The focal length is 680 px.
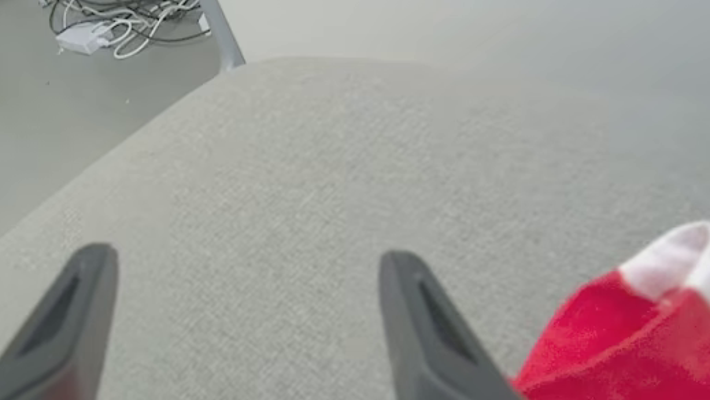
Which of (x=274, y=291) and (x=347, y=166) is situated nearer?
(x=274, y=291)

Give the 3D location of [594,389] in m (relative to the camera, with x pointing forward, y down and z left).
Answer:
(0.159, 0.043, -0.053)

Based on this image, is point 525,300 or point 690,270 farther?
point 525,300

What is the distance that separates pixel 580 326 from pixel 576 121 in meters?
0.249

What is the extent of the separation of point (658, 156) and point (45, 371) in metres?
0.337

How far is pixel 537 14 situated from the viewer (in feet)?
2.552

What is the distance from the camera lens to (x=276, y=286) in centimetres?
33.3

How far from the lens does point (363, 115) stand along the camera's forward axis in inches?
18.00

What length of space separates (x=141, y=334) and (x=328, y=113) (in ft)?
0.686

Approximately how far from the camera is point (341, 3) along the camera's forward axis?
986mm

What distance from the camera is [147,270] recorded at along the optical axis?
1.230 ft

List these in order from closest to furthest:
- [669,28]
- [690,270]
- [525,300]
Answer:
[690,270] < [525,300] < [669,28]

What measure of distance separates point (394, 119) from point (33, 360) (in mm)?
377

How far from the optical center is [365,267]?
0.329m

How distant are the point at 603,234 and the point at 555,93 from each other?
0.456 feet

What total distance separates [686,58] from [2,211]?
3.983 ft

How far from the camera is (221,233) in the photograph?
1.255 feet

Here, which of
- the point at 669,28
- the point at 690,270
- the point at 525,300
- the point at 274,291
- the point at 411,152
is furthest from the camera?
the point at 669,28

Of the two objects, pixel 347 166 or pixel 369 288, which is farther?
pixel 347 166

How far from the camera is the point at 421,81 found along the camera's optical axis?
48.6 centimetres

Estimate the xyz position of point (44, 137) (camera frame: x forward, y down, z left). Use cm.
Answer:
(149.7, -14.9, 72.1)

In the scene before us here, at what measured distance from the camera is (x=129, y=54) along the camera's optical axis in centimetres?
170.8

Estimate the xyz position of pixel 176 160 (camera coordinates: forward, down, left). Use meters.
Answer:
(0.472, -0.028, 0.128)
